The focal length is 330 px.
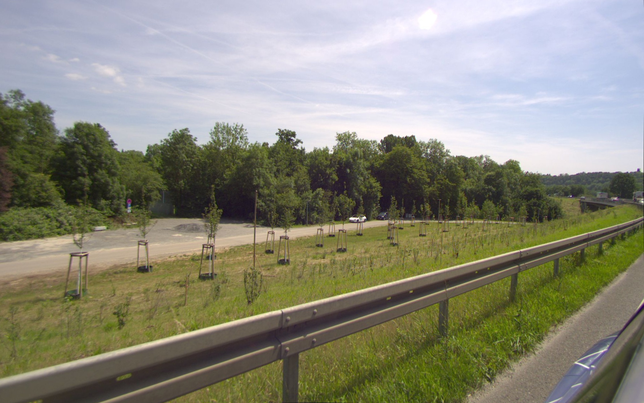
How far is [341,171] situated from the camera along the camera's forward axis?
65866mm

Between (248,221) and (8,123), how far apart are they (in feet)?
105

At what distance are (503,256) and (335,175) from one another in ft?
178

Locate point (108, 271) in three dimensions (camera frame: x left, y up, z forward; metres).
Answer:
(12.98, -4.39, 20.69)

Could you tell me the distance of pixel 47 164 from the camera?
4555 centimetres

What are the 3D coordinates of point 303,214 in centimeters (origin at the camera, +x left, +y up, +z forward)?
(224, -259, 5366)

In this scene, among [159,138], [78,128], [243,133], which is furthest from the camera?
[243,133]

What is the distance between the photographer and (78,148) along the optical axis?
40.2 m

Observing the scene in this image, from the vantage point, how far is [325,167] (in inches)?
2401

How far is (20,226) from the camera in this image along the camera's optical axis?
31780 mm

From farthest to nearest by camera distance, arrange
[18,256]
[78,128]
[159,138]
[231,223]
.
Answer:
1. [159,138]
2. [231,223]
3. [78,128]
4. [18,256]

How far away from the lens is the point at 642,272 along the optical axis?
269 inches

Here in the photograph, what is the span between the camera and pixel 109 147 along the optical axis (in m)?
49.6

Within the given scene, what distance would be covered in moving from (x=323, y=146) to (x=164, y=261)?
1824 inches

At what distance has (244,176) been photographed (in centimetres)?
5618

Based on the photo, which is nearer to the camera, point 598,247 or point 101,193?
point 598,247

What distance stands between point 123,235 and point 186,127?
28.6 metres

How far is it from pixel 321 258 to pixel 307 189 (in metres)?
34.0

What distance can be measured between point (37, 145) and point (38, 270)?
34.9 meters

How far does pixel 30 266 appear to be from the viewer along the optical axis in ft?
68.2

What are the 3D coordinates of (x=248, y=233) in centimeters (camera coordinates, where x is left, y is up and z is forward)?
(845, -425, 4062)

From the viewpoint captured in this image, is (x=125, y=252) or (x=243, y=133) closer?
(x=125, y=252)

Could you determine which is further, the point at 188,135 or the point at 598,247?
the point at 188,135
